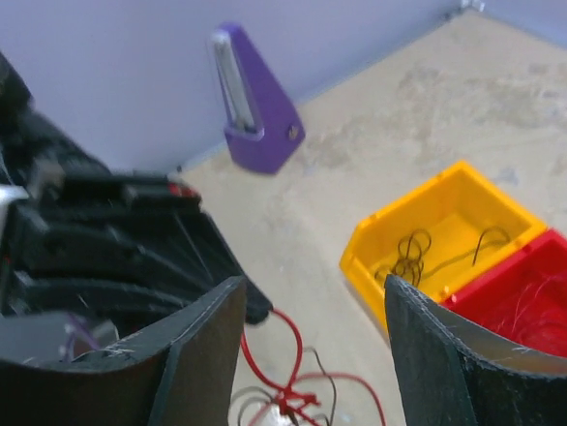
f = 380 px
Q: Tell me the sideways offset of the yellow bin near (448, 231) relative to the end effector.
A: 16.1 cm to the right.
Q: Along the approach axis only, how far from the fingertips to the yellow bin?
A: 22.1 cm.
